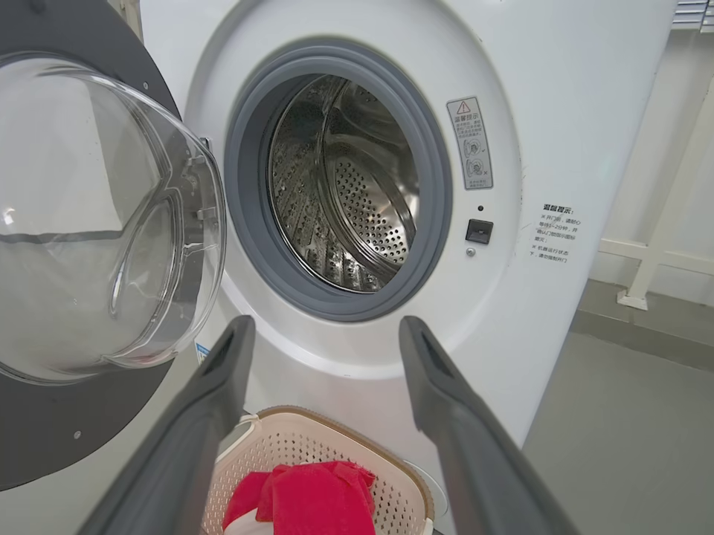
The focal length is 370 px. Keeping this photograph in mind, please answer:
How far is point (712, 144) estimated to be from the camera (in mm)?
1117

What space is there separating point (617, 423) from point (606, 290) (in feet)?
1.881

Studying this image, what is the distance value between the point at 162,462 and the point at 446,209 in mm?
382

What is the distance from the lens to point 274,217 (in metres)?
0.648

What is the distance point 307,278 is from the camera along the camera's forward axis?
618 mm

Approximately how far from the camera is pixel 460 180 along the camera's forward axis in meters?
0.388

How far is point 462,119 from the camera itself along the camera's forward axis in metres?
0.370

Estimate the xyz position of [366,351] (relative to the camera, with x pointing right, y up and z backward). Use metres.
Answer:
(0.011, -0.122, -0.521)

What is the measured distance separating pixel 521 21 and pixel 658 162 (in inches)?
45.61

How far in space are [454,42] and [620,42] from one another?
127 millimetres

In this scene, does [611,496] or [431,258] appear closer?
[431,258]

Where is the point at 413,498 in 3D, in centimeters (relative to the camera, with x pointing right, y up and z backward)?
(7.8, -31.9, -48.6)

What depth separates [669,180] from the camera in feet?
3.819

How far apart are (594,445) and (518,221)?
26.38 inches

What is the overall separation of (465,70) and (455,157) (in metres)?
0.075

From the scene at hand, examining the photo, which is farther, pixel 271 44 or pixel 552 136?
pixel 271 44

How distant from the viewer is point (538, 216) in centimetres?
34.5

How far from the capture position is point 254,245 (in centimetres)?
58.1

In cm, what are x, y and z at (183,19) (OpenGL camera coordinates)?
(-23.5, 33.7, -48.8)

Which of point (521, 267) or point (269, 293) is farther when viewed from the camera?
point (269, 293)

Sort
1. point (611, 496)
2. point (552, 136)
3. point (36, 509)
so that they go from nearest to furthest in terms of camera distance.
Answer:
point (552, 136) < point (36, 509) < point (611, 496)

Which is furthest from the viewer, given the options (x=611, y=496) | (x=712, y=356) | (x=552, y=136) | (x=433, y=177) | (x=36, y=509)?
(x=712, y=356)

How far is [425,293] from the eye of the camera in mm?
449
